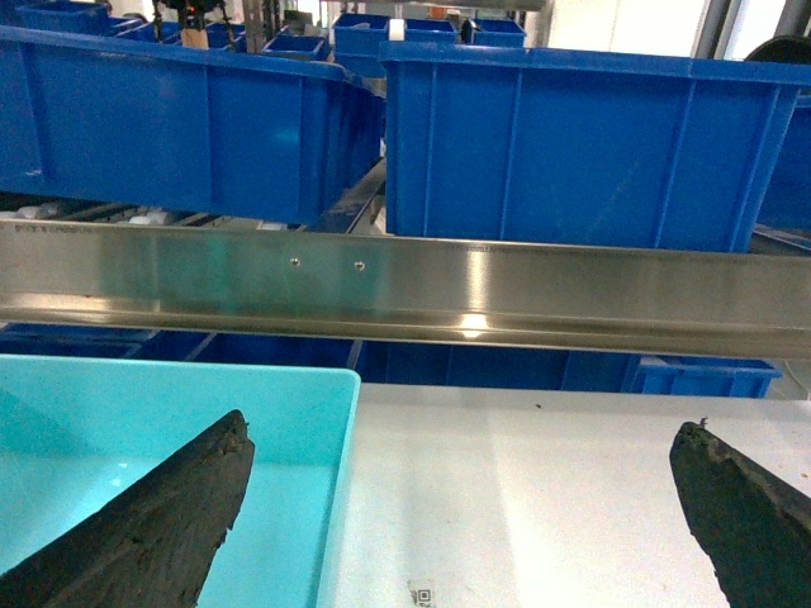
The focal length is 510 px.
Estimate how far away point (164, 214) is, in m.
0.599
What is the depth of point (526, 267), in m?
0.444
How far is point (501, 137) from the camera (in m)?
0.408
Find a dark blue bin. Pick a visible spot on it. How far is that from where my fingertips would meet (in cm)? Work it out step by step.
Where the fingertips would meet: pixel (460, 428), depth ~ 10.1 cm
Dark blue bin: pixel (584, 148), depth ~ 41.0 cm
Forward = object depth - fingertip depth = 41.0 - 10.1 = 30.9 cm
Right of the fingertips ~ 12.8 cm
Down from the fingertips ~ -15.6 cm
Distance = sqrt(forward**2 + right**2 + down**2) = sqrt(30.9**2 + 12.8**2 + (-15.6)**2) = 36.9 cm
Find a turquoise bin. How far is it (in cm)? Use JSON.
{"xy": [89, 424], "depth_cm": 41.6}
